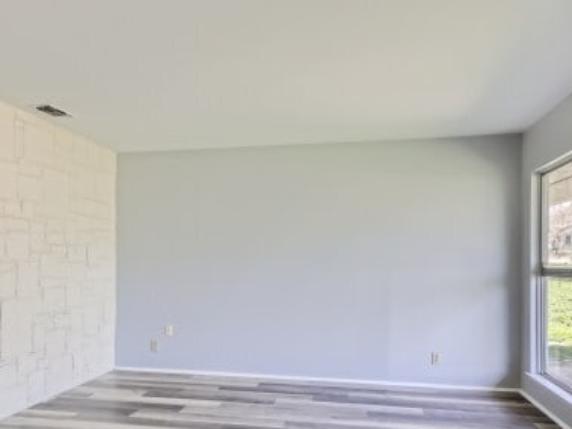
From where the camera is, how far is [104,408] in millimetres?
3756

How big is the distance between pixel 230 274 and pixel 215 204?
0.75 meters

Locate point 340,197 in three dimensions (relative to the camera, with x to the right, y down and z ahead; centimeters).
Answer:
(53, -15, 497)

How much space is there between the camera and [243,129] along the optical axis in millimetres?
4464

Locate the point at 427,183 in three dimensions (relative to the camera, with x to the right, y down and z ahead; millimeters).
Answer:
(1349, -276, 4867)

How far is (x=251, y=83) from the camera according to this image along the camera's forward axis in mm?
3336

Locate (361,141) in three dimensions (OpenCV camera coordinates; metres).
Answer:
(0.72, -0.69, 4.96)

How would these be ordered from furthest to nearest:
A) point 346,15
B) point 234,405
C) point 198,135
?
1. point 198,135
2. point 234,405
3. point 346,15

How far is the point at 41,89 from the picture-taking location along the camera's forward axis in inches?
133

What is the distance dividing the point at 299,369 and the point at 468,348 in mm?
1628

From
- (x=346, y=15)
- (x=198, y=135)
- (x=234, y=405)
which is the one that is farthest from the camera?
(x=198, y=135)

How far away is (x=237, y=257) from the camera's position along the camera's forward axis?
5.06 meters

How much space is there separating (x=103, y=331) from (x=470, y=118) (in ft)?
13.2

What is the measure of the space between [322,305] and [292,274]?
44 centimetres

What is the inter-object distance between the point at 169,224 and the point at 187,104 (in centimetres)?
181

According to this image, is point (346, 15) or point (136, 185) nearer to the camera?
point (346, 15)

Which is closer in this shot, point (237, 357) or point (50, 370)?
point (50, 370)

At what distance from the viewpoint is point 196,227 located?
5.17 meters

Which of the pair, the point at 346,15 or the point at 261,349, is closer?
the point at 346,15

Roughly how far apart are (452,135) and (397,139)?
0.49 m

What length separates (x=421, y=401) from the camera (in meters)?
4.19

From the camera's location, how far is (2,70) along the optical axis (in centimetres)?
303

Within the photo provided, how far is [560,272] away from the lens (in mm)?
3976
